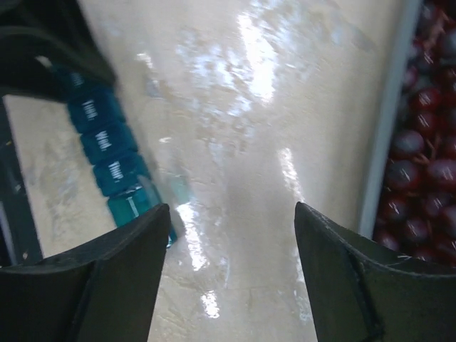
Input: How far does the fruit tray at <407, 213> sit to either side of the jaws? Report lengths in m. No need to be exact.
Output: Right by 0.12 m.
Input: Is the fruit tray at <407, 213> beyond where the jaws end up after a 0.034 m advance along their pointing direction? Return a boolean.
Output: False
